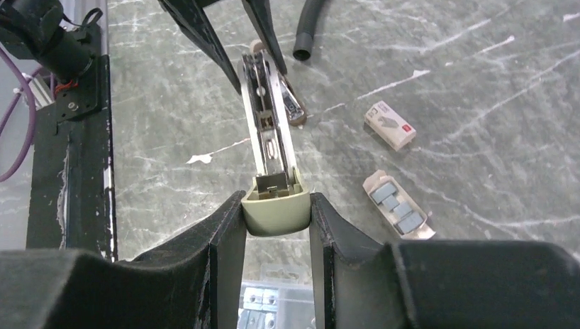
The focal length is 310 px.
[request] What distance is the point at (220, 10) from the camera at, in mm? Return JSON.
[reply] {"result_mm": 503}
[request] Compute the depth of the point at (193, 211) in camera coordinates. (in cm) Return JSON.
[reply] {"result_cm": 36.7}
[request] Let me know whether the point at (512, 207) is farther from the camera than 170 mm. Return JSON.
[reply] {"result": true}
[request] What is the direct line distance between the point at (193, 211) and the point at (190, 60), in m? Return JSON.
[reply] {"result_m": 0.241}
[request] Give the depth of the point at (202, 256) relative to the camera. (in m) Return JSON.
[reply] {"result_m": 0.075}
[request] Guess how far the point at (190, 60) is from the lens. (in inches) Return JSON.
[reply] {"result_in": 18.5}
